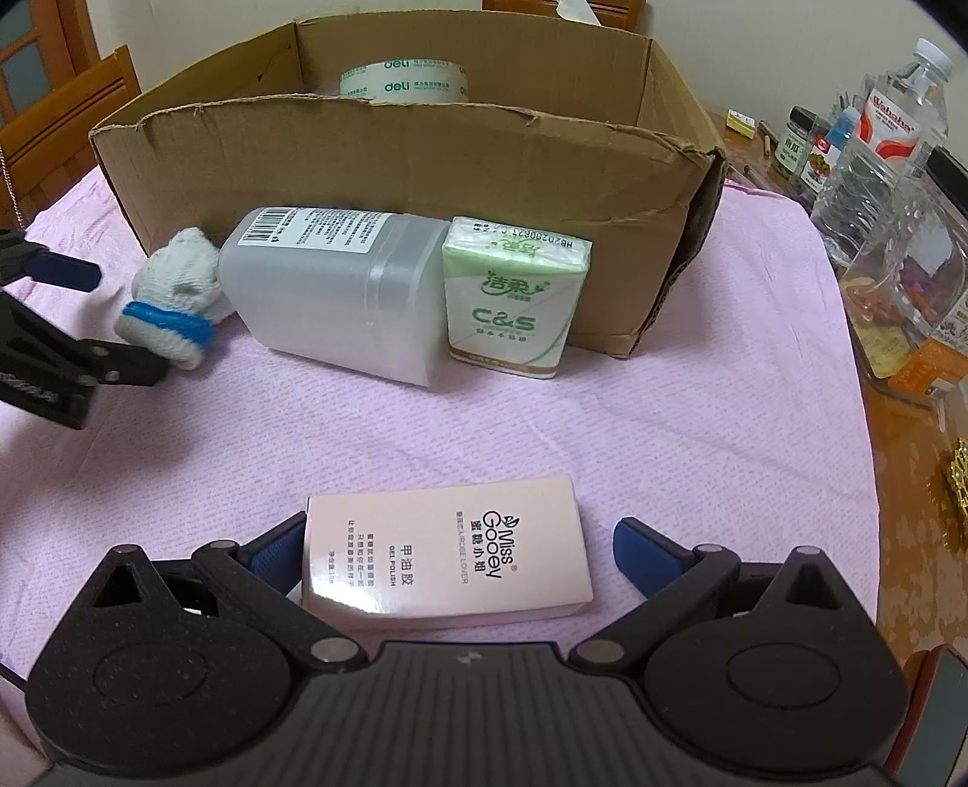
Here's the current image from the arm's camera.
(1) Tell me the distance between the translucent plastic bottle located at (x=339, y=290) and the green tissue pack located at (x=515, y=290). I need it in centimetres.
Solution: 5.7 cm
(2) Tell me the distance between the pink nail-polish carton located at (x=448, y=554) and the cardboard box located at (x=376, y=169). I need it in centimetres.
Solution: 12.3 cm
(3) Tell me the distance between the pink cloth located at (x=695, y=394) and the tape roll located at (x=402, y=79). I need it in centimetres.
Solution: 22.6 cm
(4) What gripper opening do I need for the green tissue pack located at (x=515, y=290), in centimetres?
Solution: 4.4 cm
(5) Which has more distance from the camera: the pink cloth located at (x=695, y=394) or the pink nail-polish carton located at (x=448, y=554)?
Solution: The pink cloth
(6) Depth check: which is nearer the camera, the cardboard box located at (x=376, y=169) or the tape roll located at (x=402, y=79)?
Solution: The cardboard box
